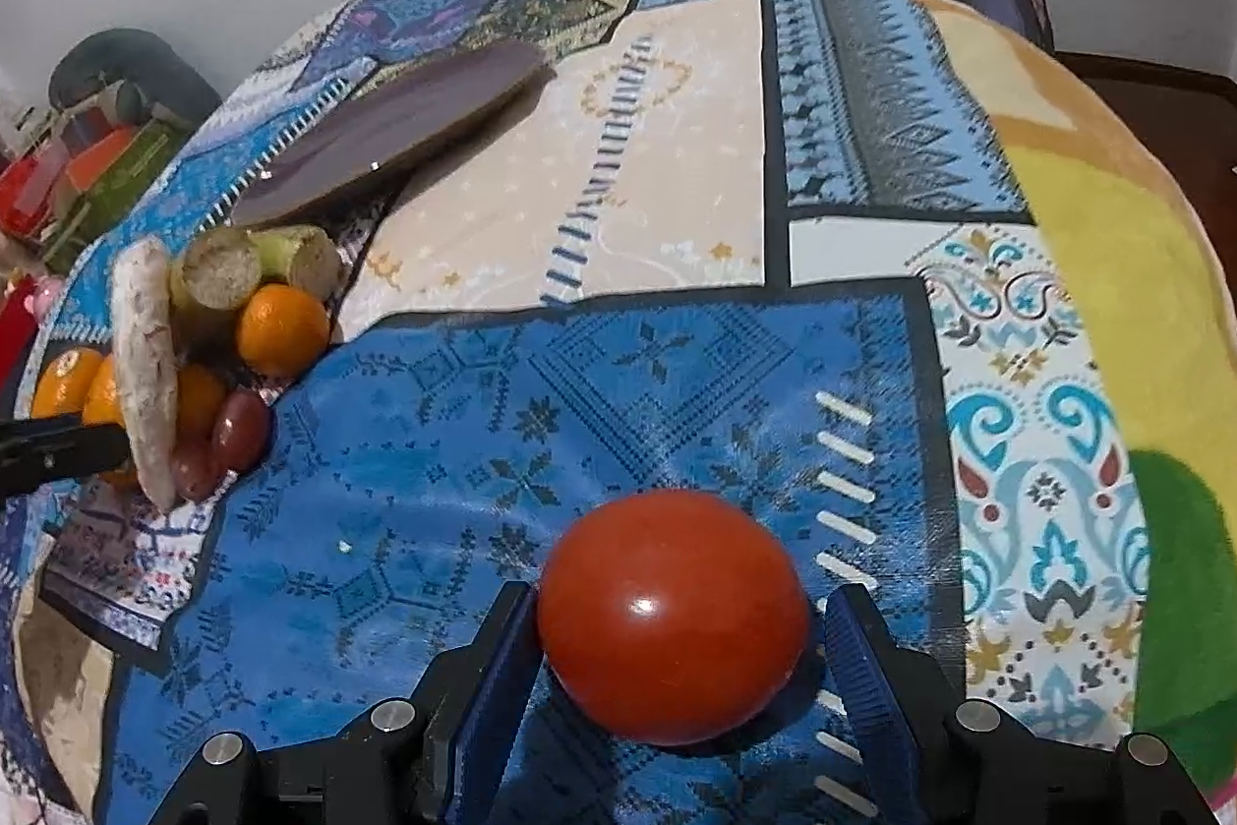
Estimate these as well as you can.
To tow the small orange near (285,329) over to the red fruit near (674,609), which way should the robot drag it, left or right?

right

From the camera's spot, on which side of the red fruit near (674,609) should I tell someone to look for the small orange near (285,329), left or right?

left

